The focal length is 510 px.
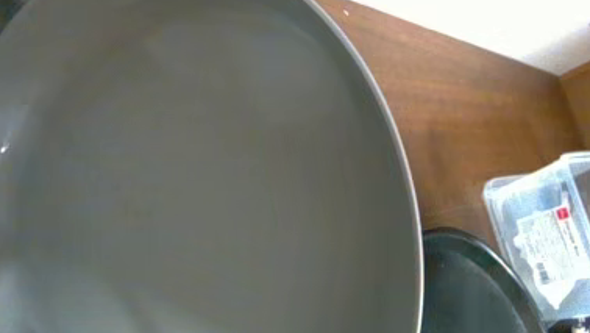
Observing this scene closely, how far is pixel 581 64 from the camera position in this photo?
1.02 meters

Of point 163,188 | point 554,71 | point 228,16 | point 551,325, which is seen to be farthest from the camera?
point 554,71

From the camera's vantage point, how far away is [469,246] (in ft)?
1.62

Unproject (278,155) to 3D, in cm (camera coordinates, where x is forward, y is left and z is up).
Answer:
(16.8, 0.5, 0.3)

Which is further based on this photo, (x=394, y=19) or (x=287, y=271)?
(x=394, y=19)

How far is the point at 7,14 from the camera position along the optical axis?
19.1 centimetres

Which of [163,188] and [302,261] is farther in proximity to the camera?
[163,188]

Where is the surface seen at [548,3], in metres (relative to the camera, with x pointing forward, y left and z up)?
(0.692, -0.357, 0.230)

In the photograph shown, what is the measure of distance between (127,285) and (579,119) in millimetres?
1078

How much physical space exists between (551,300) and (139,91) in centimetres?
51.5

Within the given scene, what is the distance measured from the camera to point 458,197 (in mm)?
546

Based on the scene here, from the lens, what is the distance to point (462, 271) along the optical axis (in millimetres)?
489

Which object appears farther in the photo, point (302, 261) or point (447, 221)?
point (447, 221)

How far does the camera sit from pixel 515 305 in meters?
0.53

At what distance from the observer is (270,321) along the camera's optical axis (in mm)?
171

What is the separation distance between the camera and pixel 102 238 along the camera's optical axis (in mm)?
200

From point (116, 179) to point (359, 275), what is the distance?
9.9cm

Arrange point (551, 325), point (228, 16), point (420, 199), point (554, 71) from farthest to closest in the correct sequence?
point (554, 71) > point (551, 325) > point (420, 199) > point (228, 16)

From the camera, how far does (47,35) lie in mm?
175

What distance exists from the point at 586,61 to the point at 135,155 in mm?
1073

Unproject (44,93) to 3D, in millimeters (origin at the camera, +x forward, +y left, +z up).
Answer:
(190, 85, 25)

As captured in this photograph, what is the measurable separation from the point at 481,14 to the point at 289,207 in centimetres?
59.8

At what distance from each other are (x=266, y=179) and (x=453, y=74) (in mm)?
542
